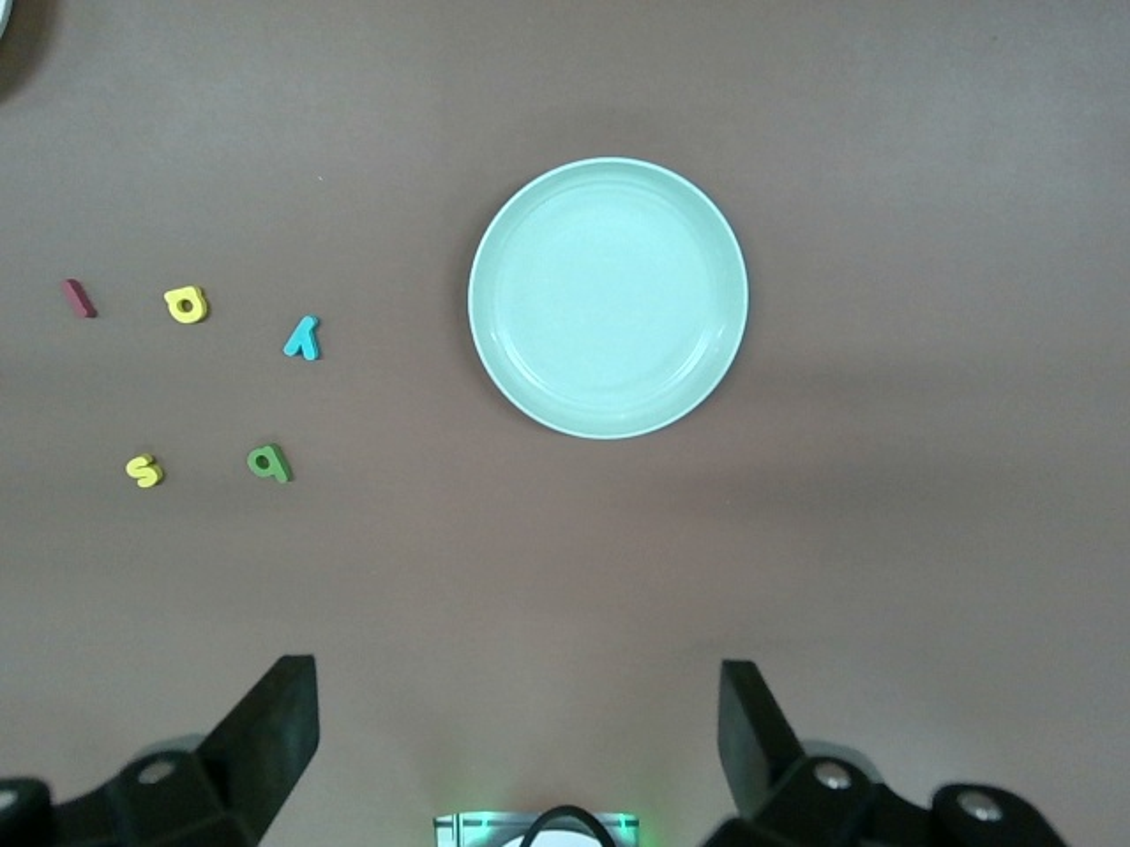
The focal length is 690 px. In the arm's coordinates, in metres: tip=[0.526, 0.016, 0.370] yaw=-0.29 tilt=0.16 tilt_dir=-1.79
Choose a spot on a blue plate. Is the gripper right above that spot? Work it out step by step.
Blue plate: at (610, 292)
Where the gripper would land: (544, 372)
Offset right in the picture: about 0.049 m
Offset up in the picture: about 0.060 m
Picture right, in the arm's axes = (cos(yaw), sin(yaw)) = (cos(-0.29), sin(-0.29)) = (0.958, -0.286)
Picture up, in the arm's axes = (-sin(yaw), cos(yaw)) = (0.286, 0.958)
Move = offset right * picture right + offset up * picture up = 0.049 * (0.958, -0.286) + 0.060 * (0.286, 0.958) = (0.064, 0.043) m
New position = tip + move = (0.526, 0.016) + (0.064, 0.043) = (0.590, 0.059) m
Length of the move = sqrt(0.064^2 + 0.043^2) = 0.077 m
Lined up (within 0.02 m)? 0.077 >= 0.02, so no
